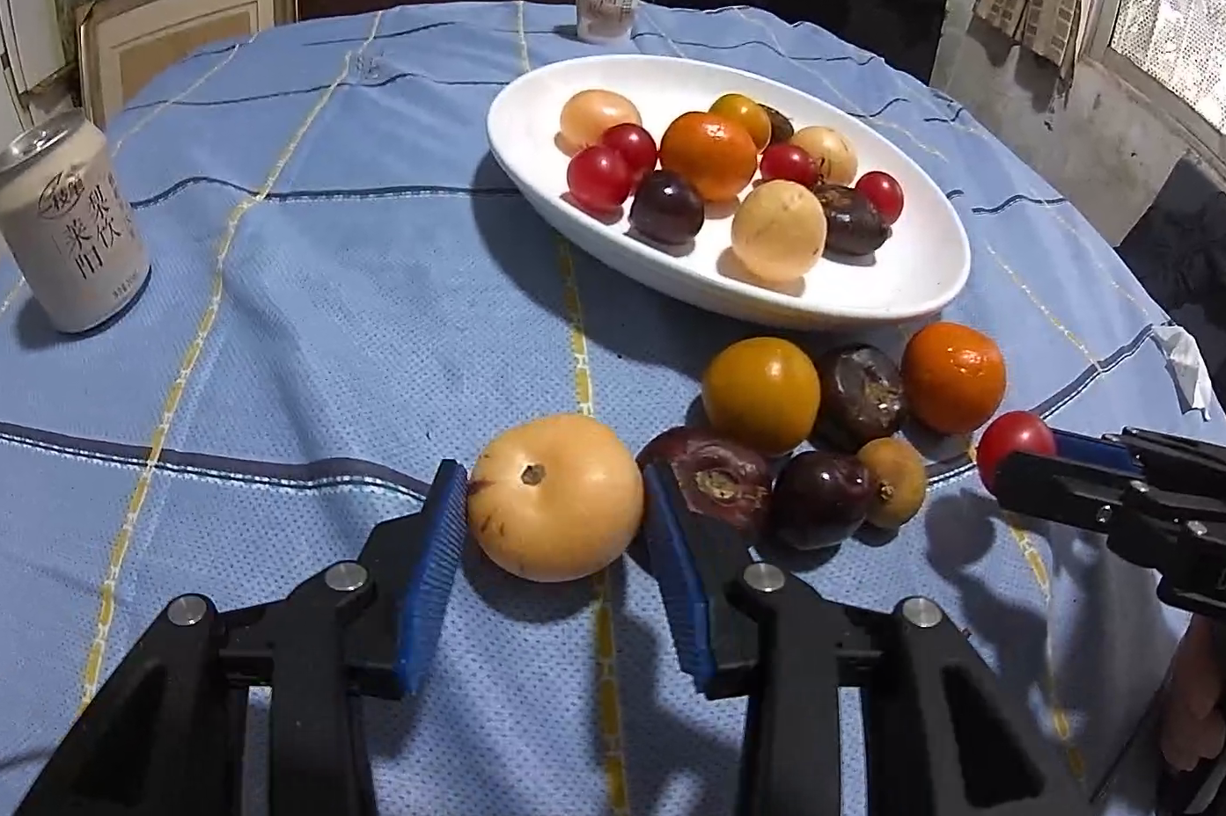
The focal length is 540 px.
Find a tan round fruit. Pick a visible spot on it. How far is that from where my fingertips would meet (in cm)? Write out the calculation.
Where the fingertips would meet: at (551, 483), depth ≈ 13.1 cm
Tan round fruit: at (558, 486), depth ≈ 11.3 cm
Forward = object depth - fingertip depth = 11.3 - 13.1 = -1.8 cm
Right of the fingertips ≈ 0.1 cm
Down from the fingertips ≈ -0.4 cm
Total distance = √(forward² + right² + down²) = √((-1.8)² + 0.1² + (-0.4)²) = 1.8 cm
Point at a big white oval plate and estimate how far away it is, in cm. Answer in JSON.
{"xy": [920, 268], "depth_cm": 22.3}
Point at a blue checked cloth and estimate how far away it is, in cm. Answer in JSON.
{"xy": [352, 308], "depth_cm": 19.7}
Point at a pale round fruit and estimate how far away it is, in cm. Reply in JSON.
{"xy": [778, 224], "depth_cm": 18.7}
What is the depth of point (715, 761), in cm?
10.1
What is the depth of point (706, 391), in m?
0.159
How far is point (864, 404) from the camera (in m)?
0.160
